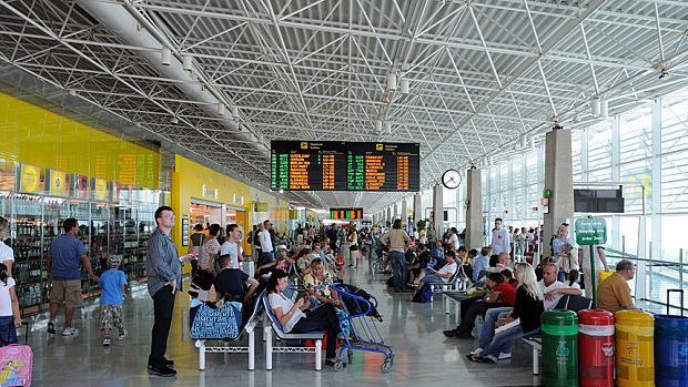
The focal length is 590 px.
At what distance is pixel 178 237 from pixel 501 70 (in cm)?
1103

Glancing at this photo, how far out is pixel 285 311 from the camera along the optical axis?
6500 millimetres

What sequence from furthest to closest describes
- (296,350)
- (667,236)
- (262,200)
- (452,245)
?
(262,200)
(667,236)
(452,245)
(296,350)

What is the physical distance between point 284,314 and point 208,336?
85 cm

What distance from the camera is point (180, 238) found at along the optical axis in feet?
61.6

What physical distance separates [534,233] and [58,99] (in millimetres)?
18458

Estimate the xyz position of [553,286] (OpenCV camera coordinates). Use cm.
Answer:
(246, 110, 689)

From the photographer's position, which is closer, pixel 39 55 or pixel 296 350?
pixel 296 350

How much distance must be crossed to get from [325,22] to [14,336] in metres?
7.58

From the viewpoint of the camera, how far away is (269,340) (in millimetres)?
6238

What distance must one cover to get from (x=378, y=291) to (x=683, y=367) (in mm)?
9489

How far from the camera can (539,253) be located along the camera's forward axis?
1600cm

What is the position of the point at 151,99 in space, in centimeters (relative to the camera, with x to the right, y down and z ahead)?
(-551, -270, 1677)

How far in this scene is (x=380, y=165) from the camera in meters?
16.4

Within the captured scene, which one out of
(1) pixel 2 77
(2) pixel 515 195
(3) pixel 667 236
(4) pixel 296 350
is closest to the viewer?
(4) pixel 296 350

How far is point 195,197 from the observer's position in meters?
21.3

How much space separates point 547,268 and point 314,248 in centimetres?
739

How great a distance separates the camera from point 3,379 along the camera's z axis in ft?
17.2

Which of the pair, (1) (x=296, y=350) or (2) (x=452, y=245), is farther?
(2) (x=452, y=245)

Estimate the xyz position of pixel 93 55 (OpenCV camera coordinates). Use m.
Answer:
(-6.19, -3.40, 14.49)

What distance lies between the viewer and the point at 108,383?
5840mm

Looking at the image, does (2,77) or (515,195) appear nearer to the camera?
(2,77)

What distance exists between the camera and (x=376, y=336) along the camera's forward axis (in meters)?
8.23
